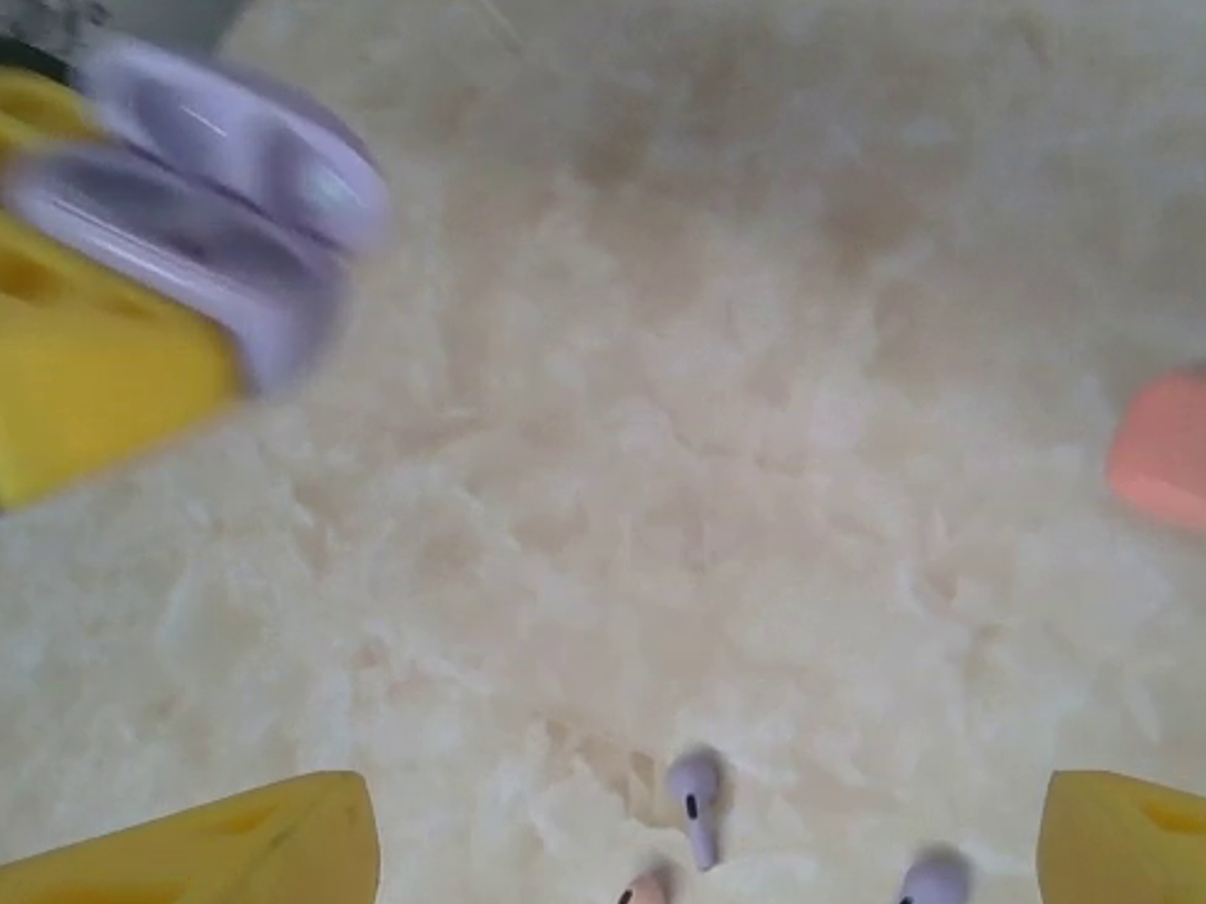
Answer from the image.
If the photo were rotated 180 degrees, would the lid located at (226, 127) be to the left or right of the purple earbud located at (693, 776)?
right
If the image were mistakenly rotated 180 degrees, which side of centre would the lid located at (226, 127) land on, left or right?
right
